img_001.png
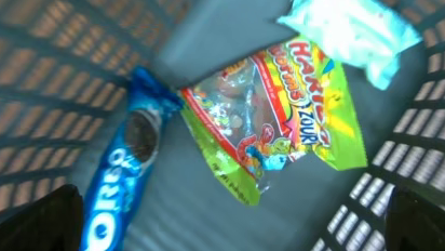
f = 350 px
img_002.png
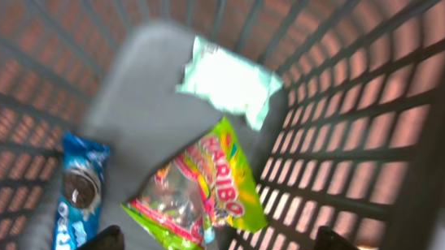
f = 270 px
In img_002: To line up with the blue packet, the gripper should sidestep left.
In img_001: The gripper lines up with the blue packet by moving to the left.
